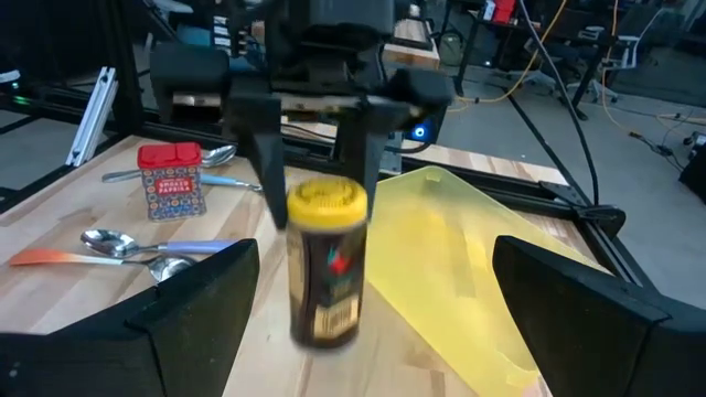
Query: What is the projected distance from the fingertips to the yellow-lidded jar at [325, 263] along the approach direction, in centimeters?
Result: 8.4 cm more.
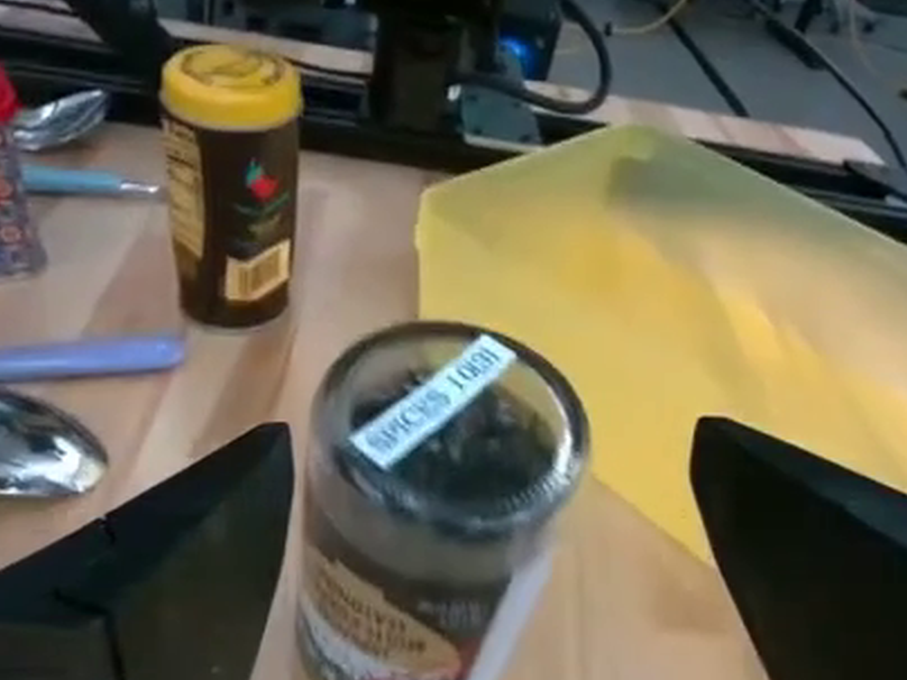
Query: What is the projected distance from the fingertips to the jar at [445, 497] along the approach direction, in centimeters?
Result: 1.8 cm more.
